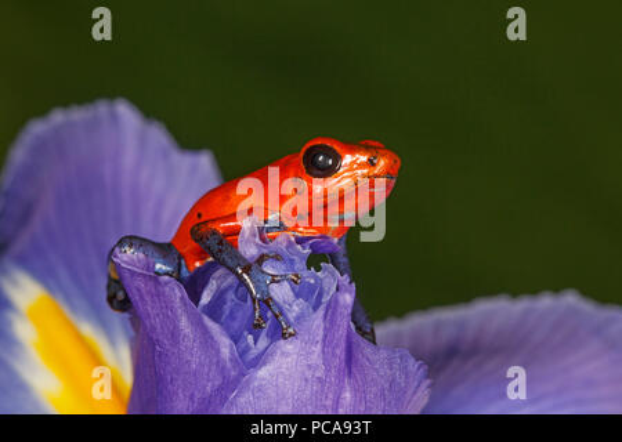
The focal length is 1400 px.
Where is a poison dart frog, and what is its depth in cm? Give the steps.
Position in the image: (225, 223)
Edge pixels: (109, 294), (400, 165)
Size in the image = √((400 − 109)² + (294 − 165)²) = 318 px
True size ≈ 2.2 cm
Depth = focal length × true size ÷ size in the image = 1400 × 2.2 ÷ 318 = 9.7 cm
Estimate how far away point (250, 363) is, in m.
0.10
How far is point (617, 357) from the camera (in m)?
0.13
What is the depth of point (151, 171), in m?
0.14
